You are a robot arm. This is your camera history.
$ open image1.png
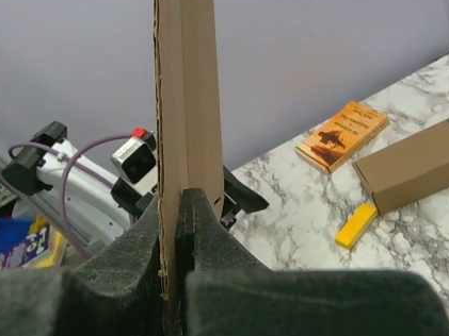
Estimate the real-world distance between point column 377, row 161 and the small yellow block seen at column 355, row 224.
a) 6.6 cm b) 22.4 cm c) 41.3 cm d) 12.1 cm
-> d
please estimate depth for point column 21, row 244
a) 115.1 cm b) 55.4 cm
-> a
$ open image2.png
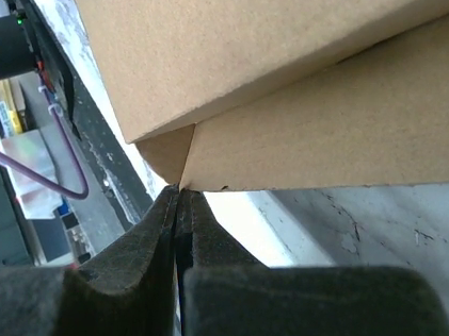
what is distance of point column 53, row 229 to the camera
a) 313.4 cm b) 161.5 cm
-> b
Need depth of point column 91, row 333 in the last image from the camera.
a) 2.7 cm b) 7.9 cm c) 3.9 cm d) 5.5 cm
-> c
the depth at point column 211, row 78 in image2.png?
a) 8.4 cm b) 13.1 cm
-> a
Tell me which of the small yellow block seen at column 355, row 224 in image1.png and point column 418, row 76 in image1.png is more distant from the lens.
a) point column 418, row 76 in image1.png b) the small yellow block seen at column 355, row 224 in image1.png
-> a
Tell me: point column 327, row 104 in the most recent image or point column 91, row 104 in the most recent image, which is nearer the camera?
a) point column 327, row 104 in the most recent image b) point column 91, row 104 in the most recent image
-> a
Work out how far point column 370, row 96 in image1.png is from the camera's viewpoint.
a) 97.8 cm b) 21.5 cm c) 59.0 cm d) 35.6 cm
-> a
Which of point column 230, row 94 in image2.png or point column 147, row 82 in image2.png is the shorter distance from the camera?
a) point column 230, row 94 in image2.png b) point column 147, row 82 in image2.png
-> a
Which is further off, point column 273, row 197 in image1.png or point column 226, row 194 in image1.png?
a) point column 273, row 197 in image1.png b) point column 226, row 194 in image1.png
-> a
